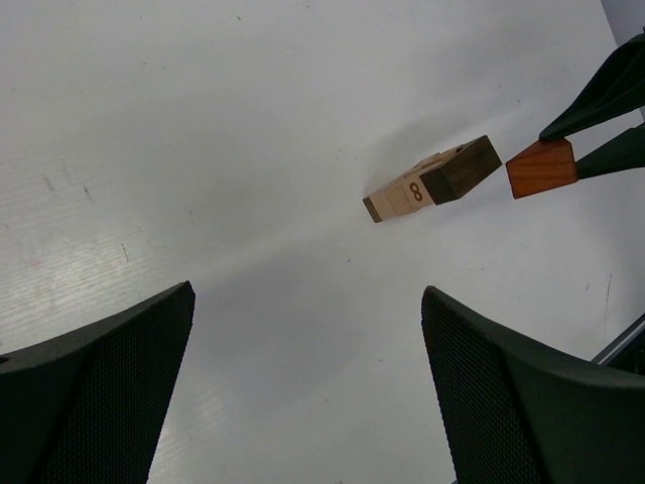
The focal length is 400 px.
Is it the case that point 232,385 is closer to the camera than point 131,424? No.
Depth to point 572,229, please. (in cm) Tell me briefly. The depth is 55.8 centimetres.
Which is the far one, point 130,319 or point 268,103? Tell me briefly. Point 268,103 is farther.
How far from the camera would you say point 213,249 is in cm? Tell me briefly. Close to 36.5 centimetres.
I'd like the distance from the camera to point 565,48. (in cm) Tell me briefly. Roughly 58.8 centimetres from the viewpoint.
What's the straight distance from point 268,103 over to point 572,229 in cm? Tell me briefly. Close to 45.9 centimetres.
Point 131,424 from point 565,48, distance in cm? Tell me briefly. Straight line: 72.6 centimetres.
